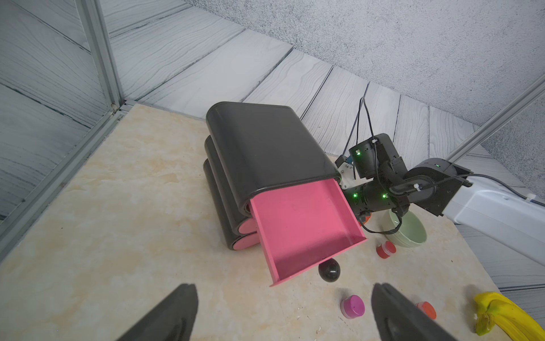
> To grab the magenta can, do I steer left or right? Answer in a sentence.
For the magenta can, it's right.
> Give the along-axis distance from the fingertip plane to the magenta can. Tell me briefly.
About 148 mm.
